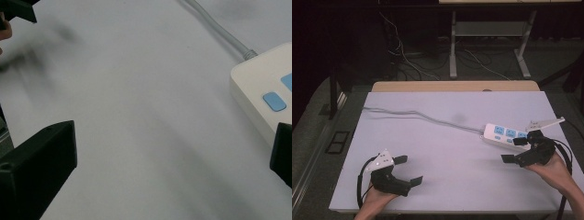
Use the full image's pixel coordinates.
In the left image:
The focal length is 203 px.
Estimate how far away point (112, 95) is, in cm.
26.2
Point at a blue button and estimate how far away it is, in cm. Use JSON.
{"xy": [274, 101], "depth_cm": 16.4}
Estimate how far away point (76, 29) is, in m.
0.370
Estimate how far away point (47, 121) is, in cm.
27.6
